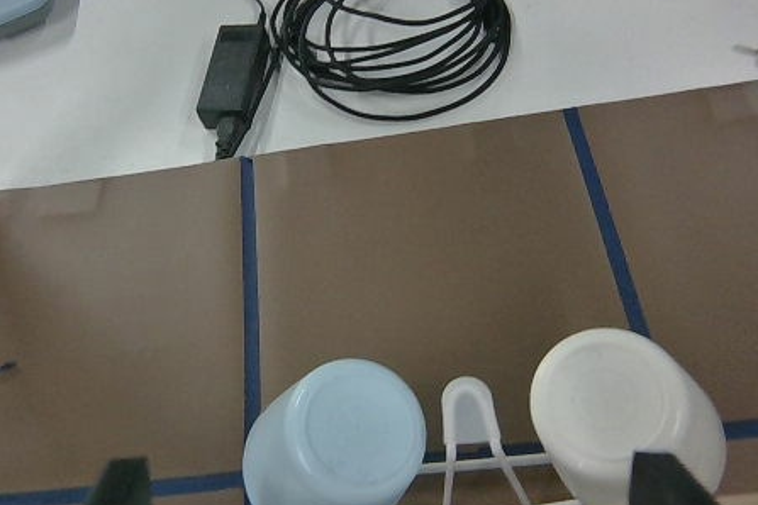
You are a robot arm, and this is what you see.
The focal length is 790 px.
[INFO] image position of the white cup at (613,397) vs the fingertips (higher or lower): higher
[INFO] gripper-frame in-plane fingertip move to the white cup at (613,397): right: 9.7 cm, then down: 3.7 cm
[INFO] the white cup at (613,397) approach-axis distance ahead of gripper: 13.8 cm
